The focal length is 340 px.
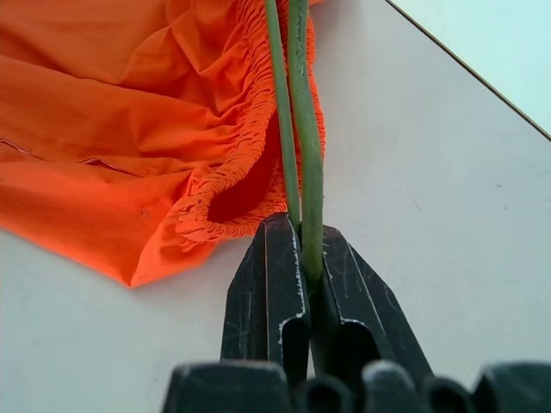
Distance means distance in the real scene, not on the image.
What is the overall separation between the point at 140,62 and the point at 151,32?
0.084 ft

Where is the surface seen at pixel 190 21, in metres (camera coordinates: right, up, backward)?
(-0.043, 0.099, -0.182)

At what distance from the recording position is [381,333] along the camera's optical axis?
58 millimetres

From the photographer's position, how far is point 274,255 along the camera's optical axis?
68 mm

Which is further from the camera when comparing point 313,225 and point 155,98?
point 155,98

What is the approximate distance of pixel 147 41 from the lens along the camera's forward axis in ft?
0.621

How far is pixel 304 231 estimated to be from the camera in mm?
70

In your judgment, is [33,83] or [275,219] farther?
[33,83]

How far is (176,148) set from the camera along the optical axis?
6.33 inches

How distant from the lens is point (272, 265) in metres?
0.066

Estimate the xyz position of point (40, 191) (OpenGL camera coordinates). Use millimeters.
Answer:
(-103, 6, -151)

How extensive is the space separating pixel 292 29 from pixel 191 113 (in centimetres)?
9.9

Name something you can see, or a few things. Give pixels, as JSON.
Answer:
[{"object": "wire hanger", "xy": [306, 172]}]

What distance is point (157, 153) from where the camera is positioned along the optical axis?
16.2 cm

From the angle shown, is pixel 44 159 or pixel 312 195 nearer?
pixel 312 195

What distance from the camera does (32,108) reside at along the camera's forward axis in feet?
0.555

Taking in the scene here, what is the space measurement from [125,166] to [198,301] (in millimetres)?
71
